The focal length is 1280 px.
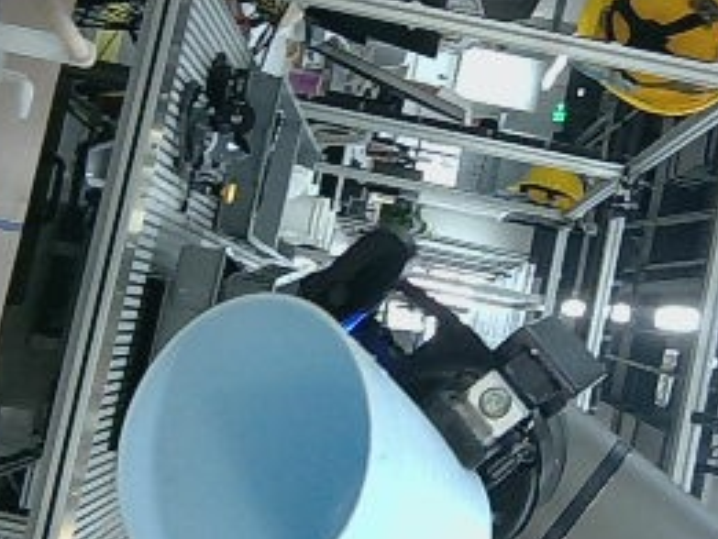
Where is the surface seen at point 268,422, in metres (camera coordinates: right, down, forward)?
(-0.024, 0.041, 0.342)

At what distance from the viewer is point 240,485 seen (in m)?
0.342

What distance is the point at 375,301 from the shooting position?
49.4cm

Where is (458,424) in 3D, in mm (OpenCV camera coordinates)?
(29, 45, 370)

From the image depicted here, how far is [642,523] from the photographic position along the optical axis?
1.824 ft

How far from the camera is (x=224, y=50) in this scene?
2361 mm

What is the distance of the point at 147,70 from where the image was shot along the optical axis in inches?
78.96

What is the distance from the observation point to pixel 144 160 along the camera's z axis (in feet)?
6.595

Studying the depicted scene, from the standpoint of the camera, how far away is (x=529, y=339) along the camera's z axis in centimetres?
39.9

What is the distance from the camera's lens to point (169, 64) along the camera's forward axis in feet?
6.666

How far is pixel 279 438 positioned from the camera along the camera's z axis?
1.134 ft

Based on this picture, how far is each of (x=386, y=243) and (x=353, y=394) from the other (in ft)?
0.580

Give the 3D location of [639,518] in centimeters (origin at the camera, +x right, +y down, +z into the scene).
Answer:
(12.3, 10.9, 55.7)
